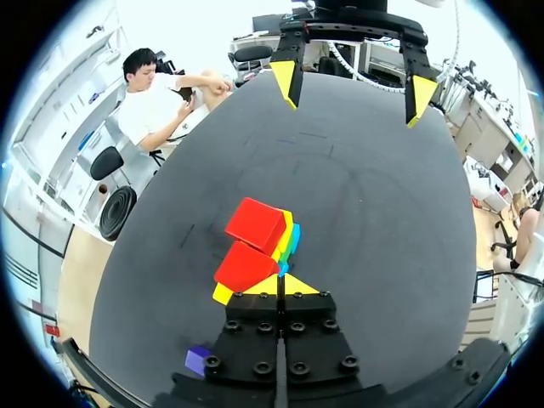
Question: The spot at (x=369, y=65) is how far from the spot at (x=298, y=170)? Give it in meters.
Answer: Just about 2.507 m.

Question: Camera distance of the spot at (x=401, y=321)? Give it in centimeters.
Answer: Approximately 15.8 cm.

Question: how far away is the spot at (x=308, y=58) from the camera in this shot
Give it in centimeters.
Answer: Estimated at 202.9 cm.

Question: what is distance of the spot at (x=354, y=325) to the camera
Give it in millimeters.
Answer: 169 mm or so.

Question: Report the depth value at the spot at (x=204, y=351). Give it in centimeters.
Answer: It's roughly 15.6 cm from the lens.

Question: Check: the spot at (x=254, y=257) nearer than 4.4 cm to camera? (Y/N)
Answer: N

